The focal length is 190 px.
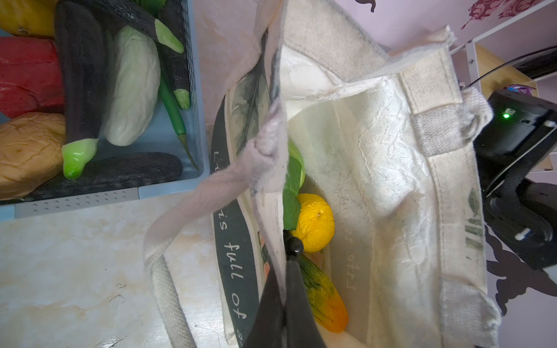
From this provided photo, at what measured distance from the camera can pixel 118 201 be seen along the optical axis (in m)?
0.175

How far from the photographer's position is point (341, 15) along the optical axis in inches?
4.09

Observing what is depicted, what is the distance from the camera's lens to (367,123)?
7.70 inches

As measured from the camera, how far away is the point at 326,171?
0.268m

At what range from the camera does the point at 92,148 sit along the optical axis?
192 millimetres

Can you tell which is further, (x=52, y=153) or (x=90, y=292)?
(x=90, y=292)

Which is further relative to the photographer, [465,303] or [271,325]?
[465,303]

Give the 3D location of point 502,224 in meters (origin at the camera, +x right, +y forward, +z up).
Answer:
(0.244, 0.213, -0.061)

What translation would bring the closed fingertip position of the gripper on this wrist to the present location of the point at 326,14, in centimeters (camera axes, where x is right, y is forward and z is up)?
(2.5, 0.7, 12.5)

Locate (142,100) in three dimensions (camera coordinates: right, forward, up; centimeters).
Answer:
(-16.1, 22.6, 7.2)

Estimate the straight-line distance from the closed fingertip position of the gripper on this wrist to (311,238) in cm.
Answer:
16.3

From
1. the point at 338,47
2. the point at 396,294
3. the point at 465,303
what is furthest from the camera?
the point at 396,294

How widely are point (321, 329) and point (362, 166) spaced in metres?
0.179

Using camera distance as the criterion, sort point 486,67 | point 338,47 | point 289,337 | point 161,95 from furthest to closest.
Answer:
point 486,67 → point 161,95 → point 338,47 → point 289,337

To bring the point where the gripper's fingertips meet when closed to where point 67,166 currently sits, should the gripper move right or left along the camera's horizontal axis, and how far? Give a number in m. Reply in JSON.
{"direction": "left", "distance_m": 0.200}

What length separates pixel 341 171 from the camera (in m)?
0.256

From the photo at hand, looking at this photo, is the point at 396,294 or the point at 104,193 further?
the point at 396,294

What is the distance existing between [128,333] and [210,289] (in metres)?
0.095

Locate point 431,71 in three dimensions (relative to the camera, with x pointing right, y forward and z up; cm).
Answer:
(11.2, 14.4, 6.5)

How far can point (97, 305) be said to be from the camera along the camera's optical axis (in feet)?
0.727

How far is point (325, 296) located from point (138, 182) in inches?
9.98

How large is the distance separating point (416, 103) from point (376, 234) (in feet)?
0.494

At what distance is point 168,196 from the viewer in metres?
0.263

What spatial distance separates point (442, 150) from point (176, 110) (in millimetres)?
303

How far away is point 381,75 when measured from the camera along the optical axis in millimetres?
138

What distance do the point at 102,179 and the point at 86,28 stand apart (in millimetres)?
138

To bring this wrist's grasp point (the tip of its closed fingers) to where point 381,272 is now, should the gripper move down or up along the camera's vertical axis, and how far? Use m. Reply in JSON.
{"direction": "down", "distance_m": 0.067}
